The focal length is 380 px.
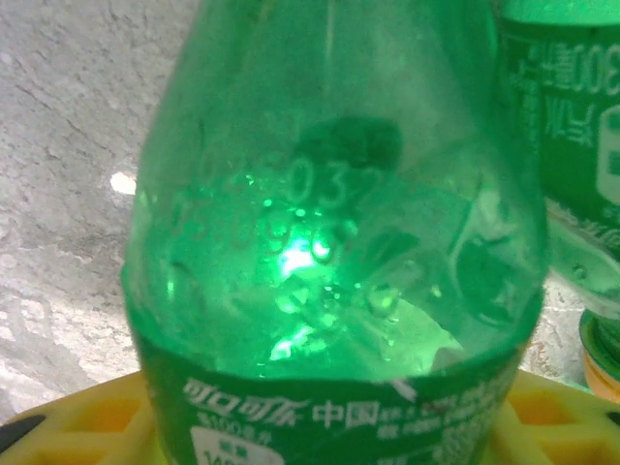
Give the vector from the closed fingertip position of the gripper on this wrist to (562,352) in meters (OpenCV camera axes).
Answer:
(0.081, 0.005, 0.033)

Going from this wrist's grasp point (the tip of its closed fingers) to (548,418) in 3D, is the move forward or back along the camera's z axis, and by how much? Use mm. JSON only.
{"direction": "back", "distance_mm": 25}

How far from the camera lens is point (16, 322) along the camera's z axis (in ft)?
0.321

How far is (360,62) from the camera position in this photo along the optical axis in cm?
7.2

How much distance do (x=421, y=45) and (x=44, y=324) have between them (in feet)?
0.371

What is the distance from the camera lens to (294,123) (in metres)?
0.074

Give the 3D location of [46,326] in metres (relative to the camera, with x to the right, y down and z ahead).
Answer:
(-0.071, 0.025, 0.100)

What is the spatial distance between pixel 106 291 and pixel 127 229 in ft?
0.065

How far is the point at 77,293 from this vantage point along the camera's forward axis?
96 mm

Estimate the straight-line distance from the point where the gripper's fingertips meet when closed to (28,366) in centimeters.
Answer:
8.2

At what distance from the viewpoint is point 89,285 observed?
0.095 metres

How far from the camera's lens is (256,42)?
0.071 metres

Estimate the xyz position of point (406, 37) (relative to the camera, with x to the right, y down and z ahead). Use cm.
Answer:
(1.7, -3.7, 7.2)

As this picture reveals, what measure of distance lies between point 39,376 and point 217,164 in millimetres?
87

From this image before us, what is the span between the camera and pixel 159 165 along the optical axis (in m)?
0.080

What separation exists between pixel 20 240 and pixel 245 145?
0.059m

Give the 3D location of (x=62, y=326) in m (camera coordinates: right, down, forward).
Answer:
(-0.067, 0.025, 0.100)

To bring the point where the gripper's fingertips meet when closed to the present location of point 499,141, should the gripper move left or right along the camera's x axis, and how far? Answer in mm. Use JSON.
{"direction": "right", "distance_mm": 38}

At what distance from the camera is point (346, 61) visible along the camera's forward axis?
0.235 feet

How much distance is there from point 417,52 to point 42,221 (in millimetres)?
89

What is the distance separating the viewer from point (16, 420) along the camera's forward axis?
0.062 meters
